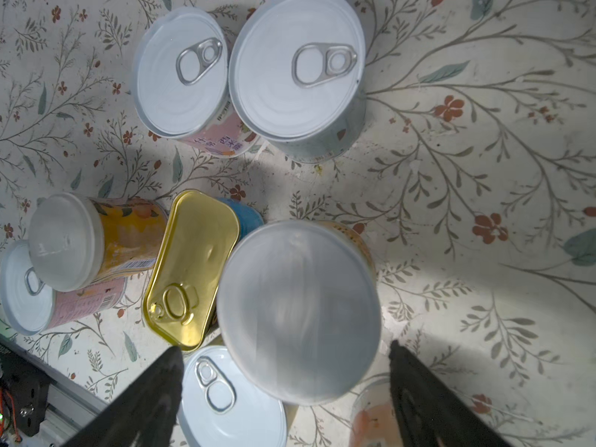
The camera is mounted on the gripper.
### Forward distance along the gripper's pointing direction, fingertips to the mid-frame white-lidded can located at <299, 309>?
about 16 mm

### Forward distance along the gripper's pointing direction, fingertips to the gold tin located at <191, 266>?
about 77 mm

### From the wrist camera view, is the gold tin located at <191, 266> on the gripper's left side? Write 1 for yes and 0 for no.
1

